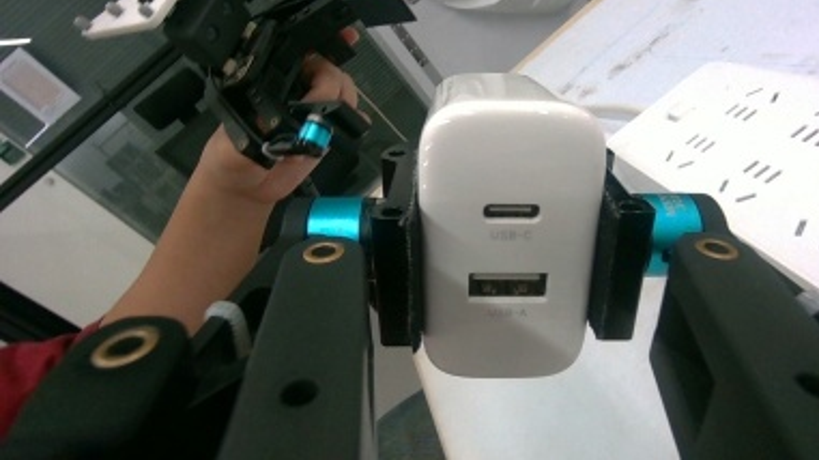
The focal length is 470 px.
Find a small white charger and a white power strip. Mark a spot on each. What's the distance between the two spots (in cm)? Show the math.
Small white charger: pixel (510, 147), depth ≈ 8.1 cm
White power strip: pixel (779, 142), depth ≈ 20.9 cm
Difference across the image ≈ 13.8 cm
Depth difference = 20.9 - 8.1 = 12.8 cm
Total distance = √(difference across the image² + depth difference²) = √(13.8² + 12.8²) = 18.8 cm
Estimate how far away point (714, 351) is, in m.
0.060
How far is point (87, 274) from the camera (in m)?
2.044
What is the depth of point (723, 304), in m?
0.062
